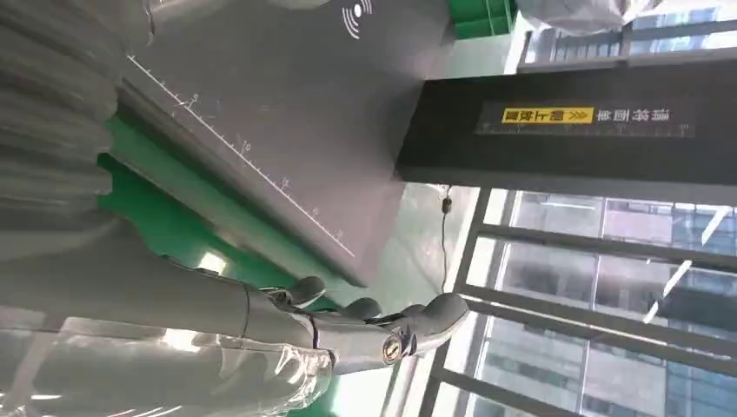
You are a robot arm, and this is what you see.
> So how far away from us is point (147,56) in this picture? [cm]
20.3cm
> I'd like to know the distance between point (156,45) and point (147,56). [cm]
0.9cm
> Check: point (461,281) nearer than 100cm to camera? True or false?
false
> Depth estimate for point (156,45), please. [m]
0.206m
